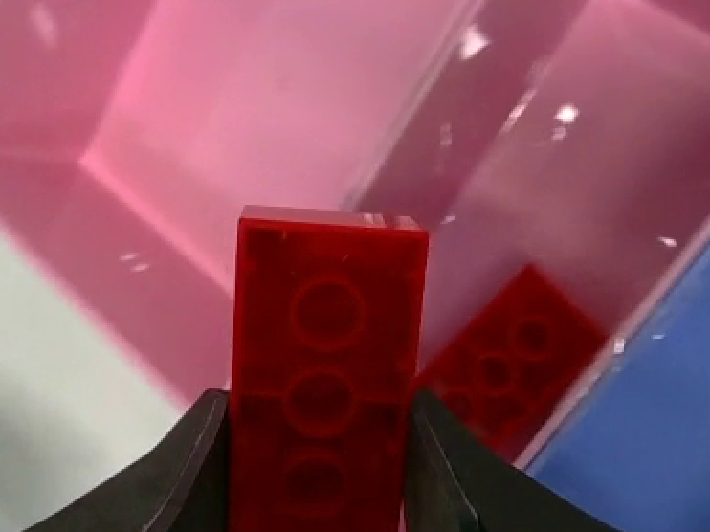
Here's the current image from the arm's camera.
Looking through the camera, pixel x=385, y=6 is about 26 centimetres away.
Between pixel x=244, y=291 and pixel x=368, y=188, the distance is 8 centimetres.
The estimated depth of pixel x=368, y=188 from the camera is 19 centimetres.
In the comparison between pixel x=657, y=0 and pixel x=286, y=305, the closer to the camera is pixel x=286, y=305.
